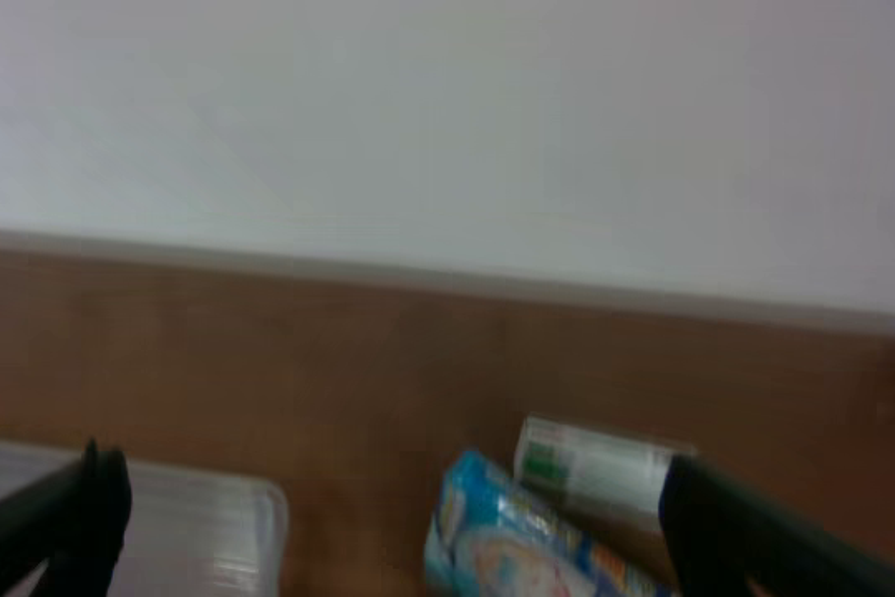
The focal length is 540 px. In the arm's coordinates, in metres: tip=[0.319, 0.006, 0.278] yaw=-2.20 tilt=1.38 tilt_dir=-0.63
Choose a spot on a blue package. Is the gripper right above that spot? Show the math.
Blue package: at (504, 549)
Going straight down, the gripper lands: below the picture
Error right in the picture ≈ 0.064 m
Error up in the picture ≈ 0.102 m
Picture right, in the arm's axes = (cos(yaw), sin(yaw)) = (cos(-2.20), sin(-2.20)) = (-0.589, -0.808)
Picture up, in the arm's axes = (-sin(yaw), cos(yaw)) = (0.808, -0.589)
Move = error right · picture right + error up · picture up = 0.064 · (-0.589, -0.808) + 0.102 · (0.808, -0.589) = (0.045, -0.112) m
New position = tip + move = (0.319, 0.006) + (0.045, -0.112) = (0.364, -0.106) m
Length of the move = √(0.045² + (-0.112)²) = 0.121 m
Lined up (within 0.02 m)? 0.121 ≥ 0.02, so no
